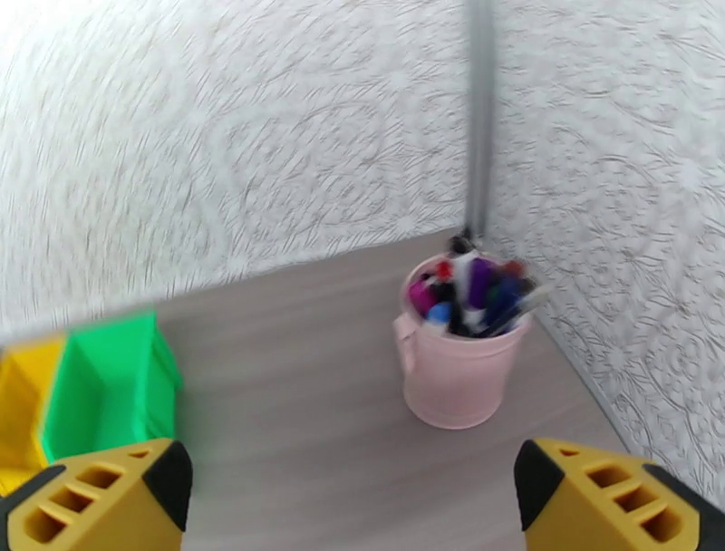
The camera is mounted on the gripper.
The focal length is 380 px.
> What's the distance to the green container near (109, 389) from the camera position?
0.341 m
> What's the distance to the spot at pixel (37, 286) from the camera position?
0.431 m
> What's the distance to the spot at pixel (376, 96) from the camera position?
0.433 m
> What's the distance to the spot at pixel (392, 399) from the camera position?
0.329 m
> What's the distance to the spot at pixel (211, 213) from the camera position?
0.462 m
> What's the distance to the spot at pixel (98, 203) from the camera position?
0.400 m
